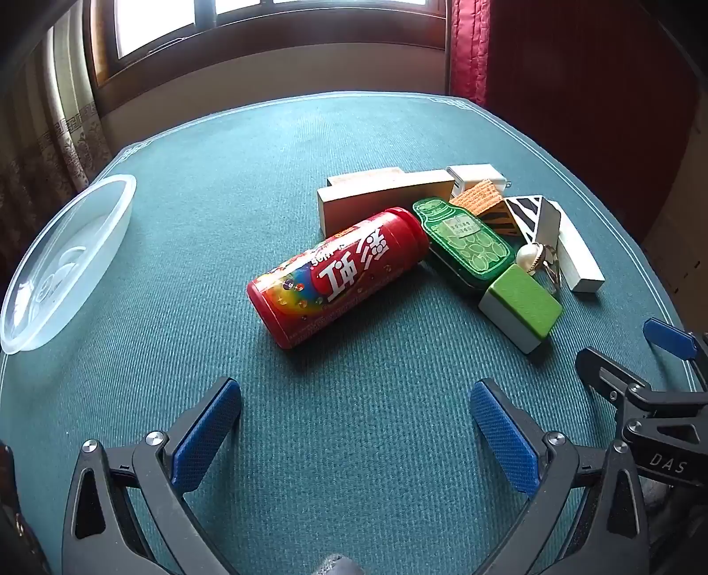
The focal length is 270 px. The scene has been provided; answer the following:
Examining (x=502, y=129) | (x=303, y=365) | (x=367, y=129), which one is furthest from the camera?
(x=502, y=129)

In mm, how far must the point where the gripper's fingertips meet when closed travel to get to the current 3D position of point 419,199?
112

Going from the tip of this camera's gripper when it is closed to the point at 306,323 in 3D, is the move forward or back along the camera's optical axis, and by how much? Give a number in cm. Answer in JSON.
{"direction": "back", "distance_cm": 1.8}

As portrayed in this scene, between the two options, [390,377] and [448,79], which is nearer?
[390,377]

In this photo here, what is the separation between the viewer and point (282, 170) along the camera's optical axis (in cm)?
22.2

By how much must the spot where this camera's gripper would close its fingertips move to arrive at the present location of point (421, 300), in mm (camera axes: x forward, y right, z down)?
(10, 36, -34)

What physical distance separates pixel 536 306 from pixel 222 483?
0.168 meters

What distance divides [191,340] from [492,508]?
0.546ft

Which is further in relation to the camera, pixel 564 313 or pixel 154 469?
pixel 564 313

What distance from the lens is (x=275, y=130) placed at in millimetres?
291

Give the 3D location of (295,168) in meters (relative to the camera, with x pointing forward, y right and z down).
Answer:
(0.222, -0.052, -0.118)

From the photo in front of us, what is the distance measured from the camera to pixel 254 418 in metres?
0.104

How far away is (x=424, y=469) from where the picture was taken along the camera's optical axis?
0.092 metres

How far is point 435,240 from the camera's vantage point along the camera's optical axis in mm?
139

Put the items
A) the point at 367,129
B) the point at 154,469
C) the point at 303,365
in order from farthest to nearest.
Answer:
the point at 367,129
the point at 303,365
the point at 154,469

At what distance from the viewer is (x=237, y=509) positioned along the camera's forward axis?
80mm

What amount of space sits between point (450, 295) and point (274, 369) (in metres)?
0.098

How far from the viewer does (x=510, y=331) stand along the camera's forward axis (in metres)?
0.122

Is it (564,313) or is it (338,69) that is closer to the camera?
(564,313)

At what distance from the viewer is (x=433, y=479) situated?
90mm

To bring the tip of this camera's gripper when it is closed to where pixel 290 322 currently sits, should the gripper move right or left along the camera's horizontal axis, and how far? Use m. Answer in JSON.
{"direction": "left", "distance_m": 0.026}

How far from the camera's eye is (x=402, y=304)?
0.455ft

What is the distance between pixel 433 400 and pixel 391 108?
41.7 cm

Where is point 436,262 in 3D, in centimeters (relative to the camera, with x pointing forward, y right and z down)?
(14.7, 4.7, -2.1)

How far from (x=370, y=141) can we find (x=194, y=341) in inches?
10.06

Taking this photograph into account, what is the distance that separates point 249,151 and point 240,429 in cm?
27.9

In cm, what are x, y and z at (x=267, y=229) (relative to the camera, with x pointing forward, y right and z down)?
(17.4, -5.9, -4.7)
